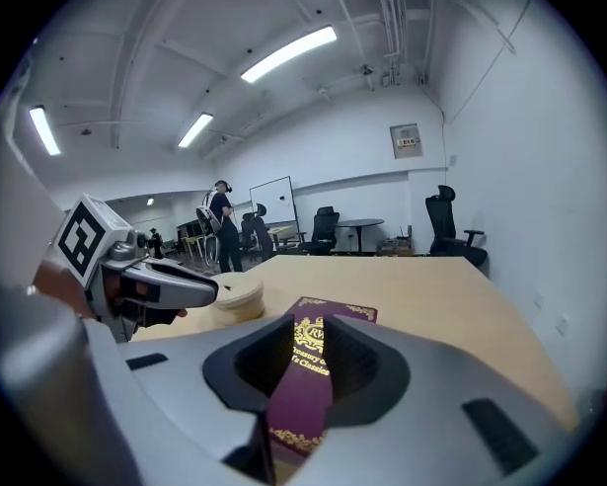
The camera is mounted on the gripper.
How far from pixel <232, 300> is pixel <411, 117>? Give it in cm. Close to 303.8 cm.
Would you say pixel <350, 267> or the book is farther from the camera? Pixel <350, 267> is farther.
Compute the depth of pixel <293, 223> in camera coordinates. Give it in cm. I'd estimate 298.7 cm.
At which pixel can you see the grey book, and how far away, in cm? I can't see the grey book here.
